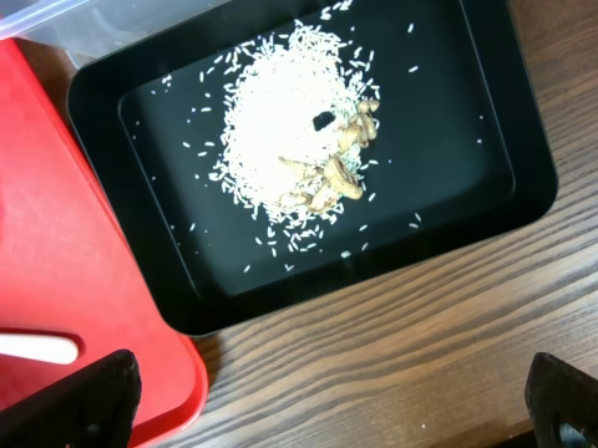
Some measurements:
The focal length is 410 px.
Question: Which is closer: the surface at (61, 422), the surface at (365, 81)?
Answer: surface at (61, 422)

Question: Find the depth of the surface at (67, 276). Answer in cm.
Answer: 32.4

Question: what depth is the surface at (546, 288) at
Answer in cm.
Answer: 28.1

